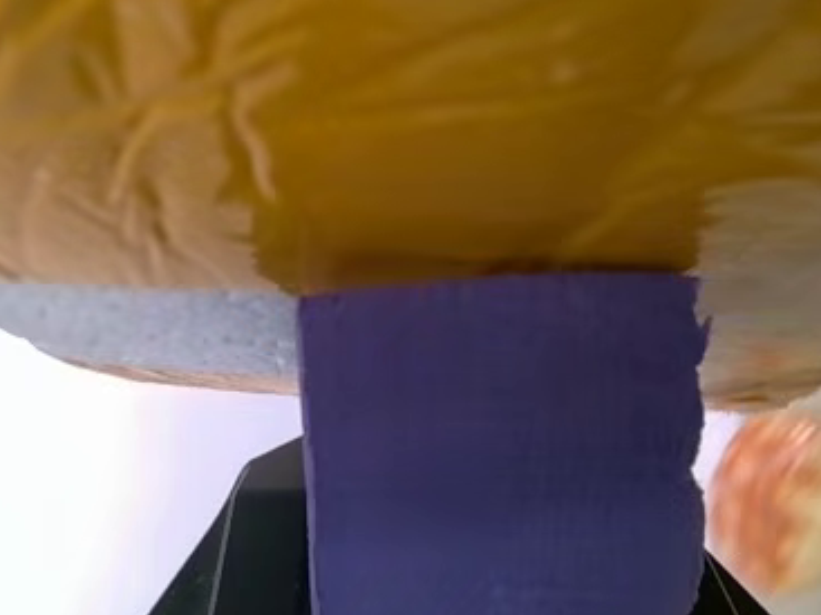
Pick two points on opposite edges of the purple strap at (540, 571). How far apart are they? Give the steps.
Actual size ≈ 2.7 cm
Endpoints: (312, 582), (701, 564)
Size in pixels = √((701 − 312)² + (582 − 564)²) = 389 px
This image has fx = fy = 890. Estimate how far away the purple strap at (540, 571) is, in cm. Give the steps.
Depth = focal length × actual size / size in pixels = 890 × 2.7 / 389 = 6.2 cm
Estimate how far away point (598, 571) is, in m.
0.061
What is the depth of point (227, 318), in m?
0.070
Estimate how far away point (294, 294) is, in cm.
6.4
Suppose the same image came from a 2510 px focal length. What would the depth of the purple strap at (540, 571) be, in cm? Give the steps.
Depth = focal length × actual size / size in pixels = 2510 × 2.7 / 389 = 17.4 cm
